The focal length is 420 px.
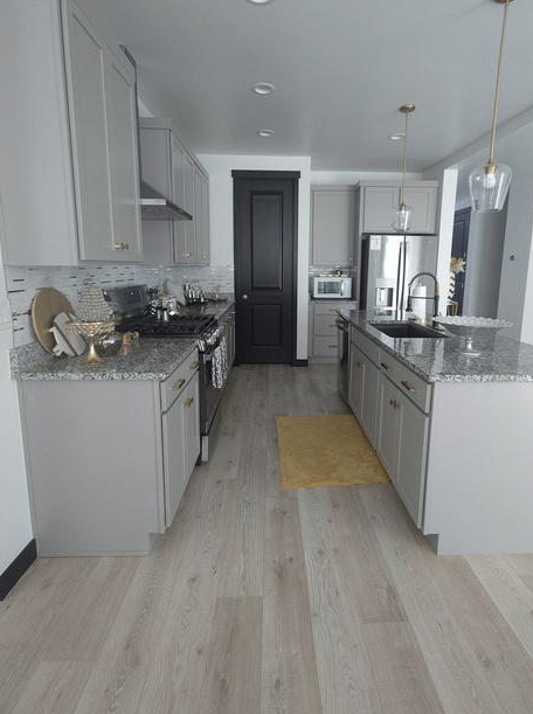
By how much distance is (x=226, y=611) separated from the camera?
5.47ft

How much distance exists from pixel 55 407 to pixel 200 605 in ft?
3.39

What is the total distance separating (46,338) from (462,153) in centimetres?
502

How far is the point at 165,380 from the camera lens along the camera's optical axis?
191cm

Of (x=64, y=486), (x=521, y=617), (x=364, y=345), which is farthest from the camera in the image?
(x=364, y=345)

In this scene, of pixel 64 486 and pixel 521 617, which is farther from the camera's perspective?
pixel 64 486

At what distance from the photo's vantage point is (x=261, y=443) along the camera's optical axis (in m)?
3.25

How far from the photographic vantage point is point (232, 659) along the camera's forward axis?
146 centimetres

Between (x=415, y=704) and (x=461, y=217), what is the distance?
29.3ft

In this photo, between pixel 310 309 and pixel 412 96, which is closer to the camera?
pixel 412 96

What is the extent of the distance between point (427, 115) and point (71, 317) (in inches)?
141

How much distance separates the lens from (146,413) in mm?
1866

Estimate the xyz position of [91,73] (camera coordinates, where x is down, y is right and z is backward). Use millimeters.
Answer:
(-1232, -755, -1880)

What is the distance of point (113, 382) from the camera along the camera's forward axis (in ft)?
6.04

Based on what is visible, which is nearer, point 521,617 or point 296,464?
point 521,617

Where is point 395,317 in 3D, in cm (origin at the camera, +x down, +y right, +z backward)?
(-33, 108, -347)

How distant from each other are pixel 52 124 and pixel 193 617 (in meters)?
1.97

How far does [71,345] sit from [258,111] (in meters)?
2.87

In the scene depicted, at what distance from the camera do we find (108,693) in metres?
1.35

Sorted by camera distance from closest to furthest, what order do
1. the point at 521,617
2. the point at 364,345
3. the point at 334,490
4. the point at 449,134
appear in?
the point at 521,617, the point at 334,490, the point at 364,345, the point at 449,134

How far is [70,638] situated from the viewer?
1558 mm

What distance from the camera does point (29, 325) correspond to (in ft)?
6.48

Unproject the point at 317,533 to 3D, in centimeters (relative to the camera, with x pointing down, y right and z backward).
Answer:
(91, 26, -216)
